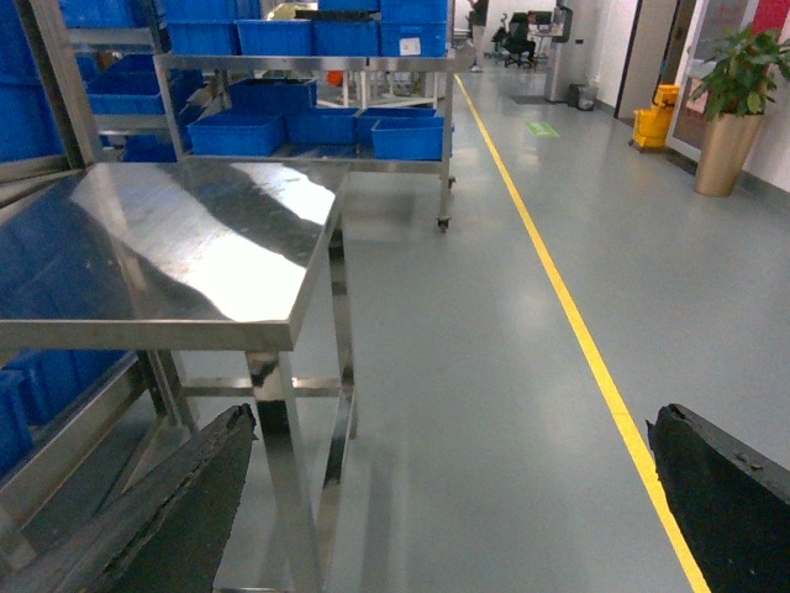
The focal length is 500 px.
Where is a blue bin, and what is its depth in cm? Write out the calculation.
Position in the image: (298, 36)
Endpoints: (240, 37), (311, 37)
Size in pixels = 311 - 240 = 71 px
Physical size ≈ 35.2 cm
Distance from the camera = focal length * physical size / size in pixels = 500 * 35.2 / 71 = 247.9 cm
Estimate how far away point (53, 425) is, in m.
1.08
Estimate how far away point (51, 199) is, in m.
0.87
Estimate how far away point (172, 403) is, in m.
1.39
